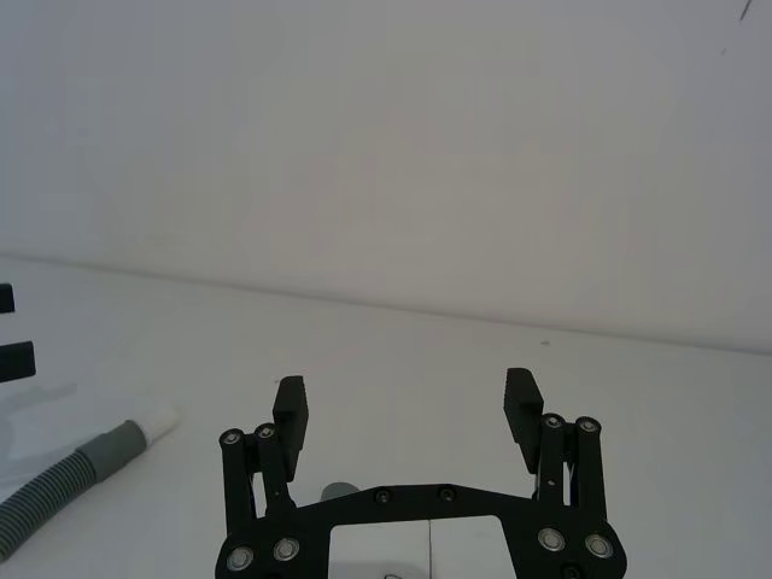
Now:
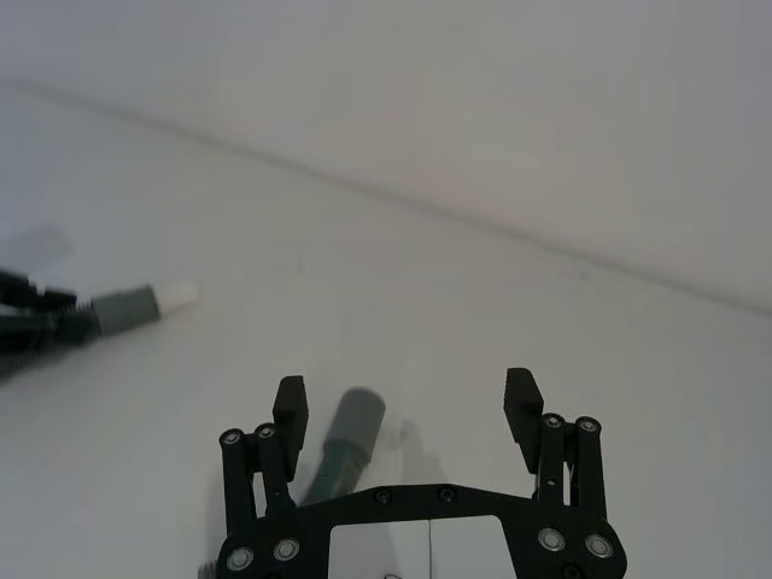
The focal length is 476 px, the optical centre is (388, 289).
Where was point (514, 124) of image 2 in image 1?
[454, 224]
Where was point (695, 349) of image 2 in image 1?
[663, 398]
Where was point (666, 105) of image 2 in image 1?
[578, 187]
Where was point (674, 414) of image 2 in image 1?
[655, 464]
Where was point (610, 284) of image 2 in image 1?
[572, 350]
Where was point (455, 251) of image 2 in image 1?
[421, 344]
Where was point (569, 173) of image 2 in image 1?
[513, 257]
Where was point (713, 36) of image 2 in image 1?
[597, 129]
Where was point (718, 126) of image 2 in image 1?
[626, 196]
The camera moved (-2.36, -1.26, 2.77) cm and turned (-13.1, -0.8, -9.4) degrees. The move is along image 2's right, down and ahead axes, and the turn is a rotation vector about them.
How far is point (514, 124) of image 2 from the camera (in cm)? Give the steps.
Match in image 1: (454, 224)
Lens distortion: small
With the camera's turn undone = (454, 224) rotated by (13.1, 0.8, 9.4) degrees = (484, 121)
Shift in x = 484 - 514 = -30 px
Pixels from centre = 484 - 388 = 96 px
Depth = (focal length * move right - pixels from centre * move ahead) / shift = (476 * (-2.36) - 96 * 2.77) / (-30) = (-1123.36 - 265.92) / (-30) = -1389.28 / (-30) = 46.3 cm
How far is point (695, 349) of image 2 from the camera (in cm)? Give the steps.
Match in image 1: (663, 398)
Lens distortion: small
With the camera's turn undone = (663, 398) rotated by (13.1, 0.8, 9.4) degrees = (650, 331)
Shift in x = 650 - 695 = -45 px
Pixels from centre = 650 - 388 = 262 px
Depth = (focal length * move right - pixels from centre * move ahead) / shift = (476 * (-2.36) - 262 * 2.77) / (-45) = (-1123.36 - 725.74) / (-45) = -1849.1 / (-45) = 41.1 cm
